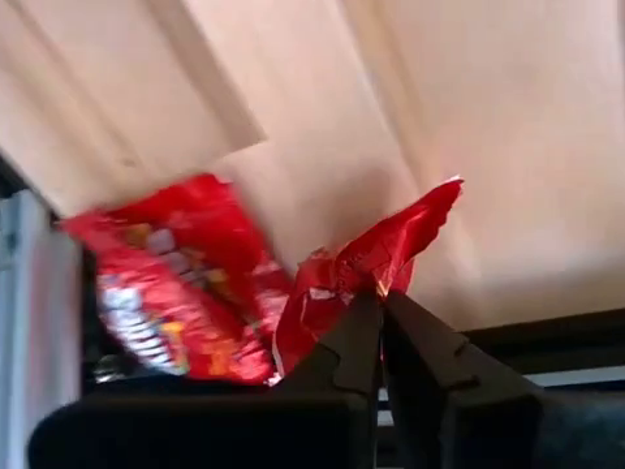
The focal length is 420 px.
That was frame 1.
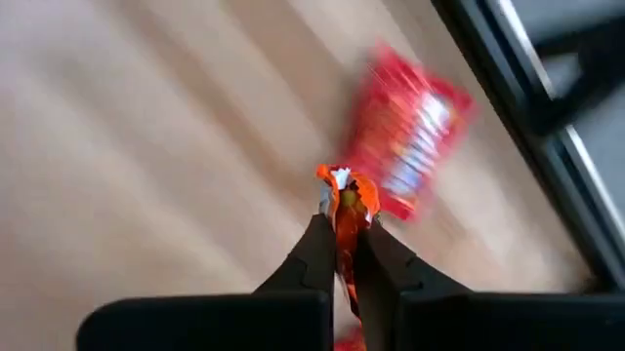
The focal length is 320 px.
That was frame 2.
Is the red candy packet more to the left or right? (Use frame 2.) Right.
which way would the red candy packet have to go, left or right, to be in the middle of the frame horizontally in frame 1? Right.
